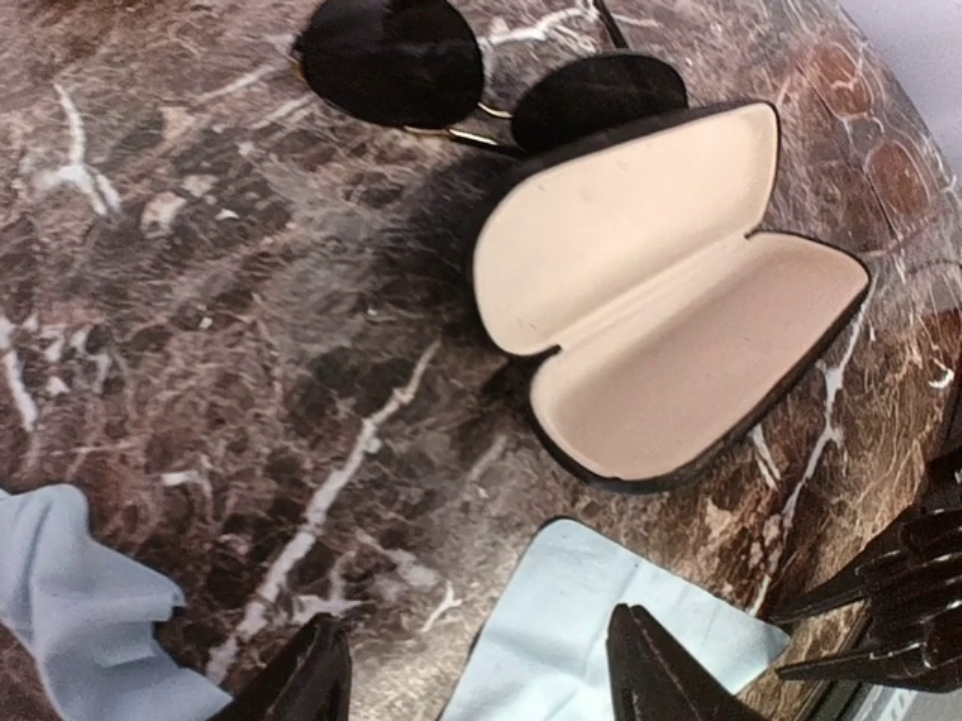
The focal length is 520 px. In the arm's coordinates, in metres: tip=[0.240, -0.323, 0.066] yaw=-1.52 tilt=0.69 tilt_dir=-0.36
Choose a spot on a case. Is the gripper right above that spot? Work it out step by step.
Case: at (623, 266)
Spot straight below the gripper: (423, 582)
Gap right in the picture ≈ 0.068 m
Gap up in the picture ≈ 0.100 m
Picture right, in the arm's axes = (cos(yaw), sin(yaw)) = (cos(-1.52), sin(-1.52)) = (0.051, -0.999)
Picture up, in the arm's axes = (-sin(yaw), cos(yaw)) = (0.999, 0.051)
Move = gap right · picture right + gap up · picture up = 0.068 · (0.051, -0.999) + 0.100 · (0.999, 0.051) = (0.103, -0.063) m
New position = tip + move = (0.240, -0.323) + (0.103, -0.063) = (0.343, -0.386) m
Length of the move = √(0.103² + (-0.063)²) = 0.121 m
Lined up (within 0.02 m)? 0.121 ≥ 0.02, so no
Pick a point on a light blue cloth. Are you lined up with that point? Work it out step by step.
Light blue cloth: at (81, 604)
Spot straight below the gripper: (423, 582)
Gap right in the picture ≈ -0.094 m
Gap up in the picture ≈ -0.004 m
Picture right, in the arm's axes = (cos(yaw), sin(yaw)) = (cos(-1.52), sin(-1.52)) = (0.051, -0.999)
Picture up, in the arm's axes = (-sin(yaw), cos(yaw)) = (0.999, 0.051)
Move = gap right · picture right + gap up · picture up = -0.094 · (0.051, -0.999) + (-0.004) · (0.999, 0.051) = (-0.009, 0.094) m
New position = tip + move = (0.240, -0.323) + (-0.009, 0.094) = (0.231, -0.229) m
Length of the move = √((-0.009)² + 0.094²) = 0.094 m
Lined up (within 0.02 m)? 0.094 ≥ 0.02, so no
